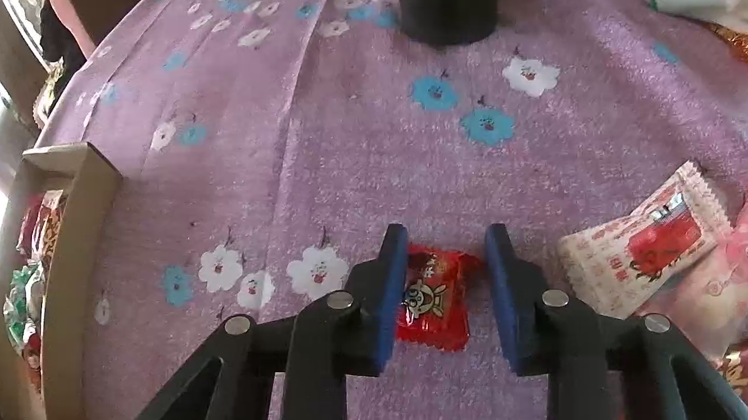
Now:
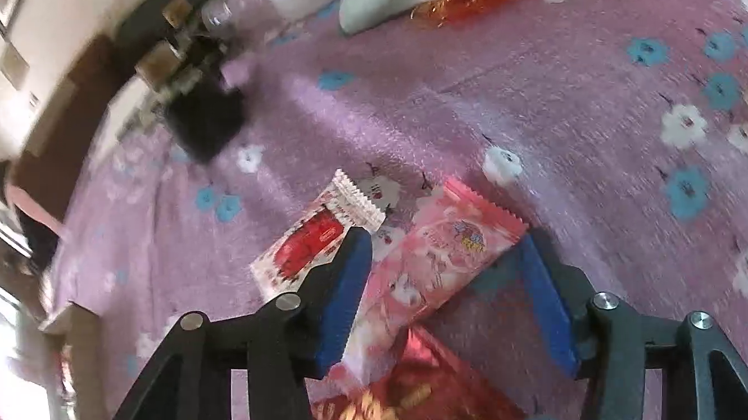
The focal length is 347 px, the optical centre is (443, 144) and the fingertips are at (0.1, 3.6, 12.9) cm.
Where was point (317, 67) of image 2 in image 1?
[637, 24]
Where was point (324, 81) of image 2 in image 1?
[655, 47]
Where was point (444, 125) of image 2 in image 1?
out of view
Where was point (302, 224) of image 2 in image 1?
[667, 212]
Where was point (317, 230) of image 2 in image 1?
[680, 225]
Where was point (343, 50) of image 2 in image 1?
[654, 21]
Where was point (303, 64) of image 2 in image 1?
[616, 9]
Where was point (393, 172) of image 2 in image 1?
[719, 180]
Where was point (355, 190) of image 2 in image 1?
[709, 193]
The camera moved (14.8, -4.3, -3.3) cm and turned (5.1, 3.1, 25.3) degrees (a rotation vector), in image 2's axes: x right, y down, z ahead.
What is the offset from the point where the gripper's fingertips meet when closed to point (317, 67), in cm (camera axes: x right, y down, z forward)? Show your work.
Same point in image 1: (637, 24)
Lens distortion: too large to triangulate
Estimated depth ~ 21.5 cm
Right of the camera ~ -8.4 cm
Down from the camera ~ -5.1 cm
From the fingertips = (right, down, depth) - fingertips = (-8.4, -5.1, 21.5) - (0.1, 3.6, 12.9) = (-8.5, -8.7, 8.6) cm
Between the fingers? no
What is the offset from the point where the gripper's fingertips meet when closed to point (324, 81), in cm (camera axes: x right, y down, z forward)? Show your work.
Same point in image 1: (655, 47)
Lens distortion: too large to triangulate
Estimated depth ~ 20.2 cm
Right of the camera ~ -7.3 cm
Down from the camera ~ -3.8 cm
From the fingertips = (right, down, depth) - fingertips = (-7.3, -3.8, 20.2) - (0.1, 3.6, 12.9) = (-7.4, -7.4, 7.3) cm
Between the fingers? no
